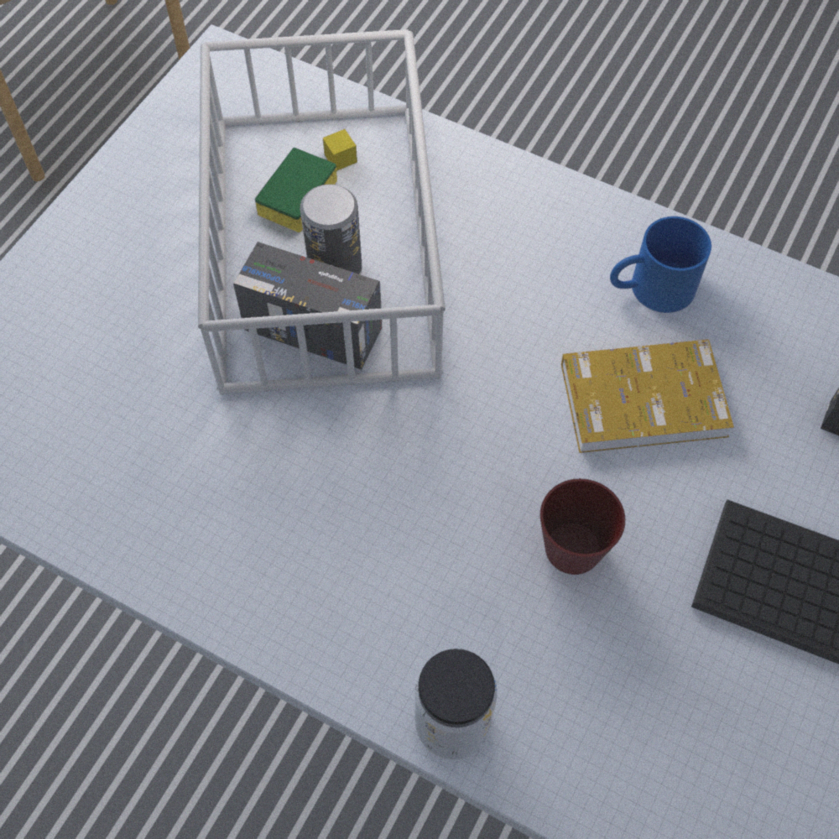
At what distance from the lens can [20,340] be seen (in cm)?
136.2

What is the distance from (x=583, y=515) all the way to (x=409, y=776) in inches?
30.38

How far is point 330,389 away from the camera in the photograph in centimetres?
132.9

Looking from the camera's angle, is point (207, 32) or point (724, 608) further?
point (207, 32)

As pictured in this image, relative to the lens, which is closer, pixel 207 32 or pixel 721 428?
pixel 721 428

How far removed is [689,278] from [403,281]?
1.114 ft

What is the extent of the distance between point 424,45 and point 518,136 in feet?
1.11

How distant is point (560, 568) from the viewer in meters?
1.21

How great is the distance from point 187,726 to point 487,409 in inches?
34.11

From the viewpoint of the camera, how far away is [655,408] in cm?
129.0

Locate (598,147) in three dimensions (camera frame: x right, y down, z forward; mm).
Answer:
(383, -582, 2454)

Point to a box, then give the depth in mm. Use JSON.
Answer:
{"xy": [308, 292], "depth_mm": 1280}

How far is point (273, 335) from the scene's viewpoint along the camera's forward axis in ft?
4.43

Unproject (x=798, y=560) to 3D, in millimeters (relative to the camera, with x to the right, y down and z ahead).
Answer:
(399, 149, 1208)

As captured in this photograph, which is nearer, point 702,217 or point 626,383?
point 626,383

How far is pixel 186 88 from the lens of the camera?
5.118 feet

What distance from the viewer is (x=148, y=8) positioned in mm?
2658

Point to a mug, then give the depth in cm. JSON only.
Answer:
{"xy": [669, 250], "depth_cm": 139.7}

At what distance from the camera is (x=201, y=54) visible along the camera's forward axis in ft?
4.58
